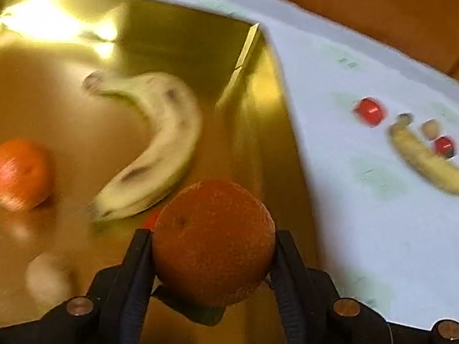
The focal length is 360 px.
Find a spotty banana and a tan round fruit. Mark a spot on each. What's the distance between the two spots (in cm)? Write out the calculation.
Spotty banana: pixel (451, 178), depth ~ 30.6 cm
Tan round fruit: pixel (215, 233), depth ~ 10.4 cm
Offset across the image ~ 24.7 cm
Depth offset = 30.6 - 10.4 = 20.2 cm
Straight-line distance = sqrt(offset across the image**2 + depth offset**2) = sqrt(24.7**2 + 20.2**2) = 31.9 cm
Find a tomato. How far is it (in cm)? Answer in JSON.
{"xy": [370, 110], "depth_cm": 34.3}
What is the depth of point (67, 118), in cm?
23.7
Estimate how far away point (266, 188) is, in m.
0.237
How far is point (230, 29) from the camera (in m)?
0.297
